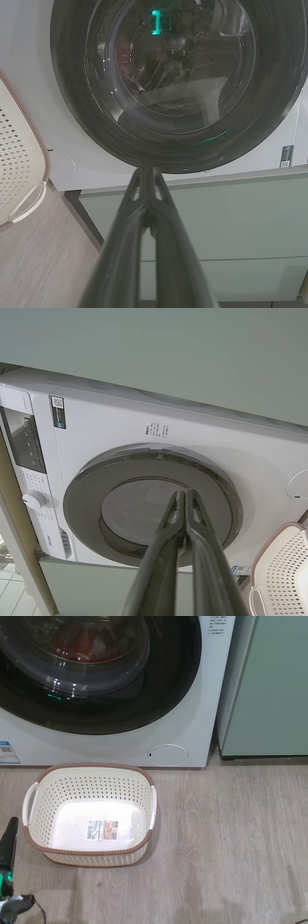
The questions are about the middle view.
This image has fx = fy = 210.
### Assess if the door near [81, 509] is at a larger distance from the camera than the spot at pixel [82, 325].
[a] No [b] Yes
[b] Yes

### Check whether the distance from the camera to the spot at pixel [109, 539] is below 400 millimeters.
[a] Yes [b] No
[b] No

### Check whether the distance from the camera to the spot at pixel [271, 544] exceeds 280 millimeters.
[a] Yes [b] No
[a] Yes

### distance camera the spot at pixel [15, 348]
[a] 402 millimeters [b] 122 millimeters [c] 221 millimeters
[a] 402 millimeters

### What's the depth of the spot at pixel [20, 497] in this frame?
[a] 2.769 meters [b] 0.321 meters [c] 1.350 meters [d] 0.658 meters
[d] 0.658 meters

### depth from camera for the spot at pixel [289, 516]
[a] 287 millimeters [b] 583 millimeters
[b] 583 millimeters

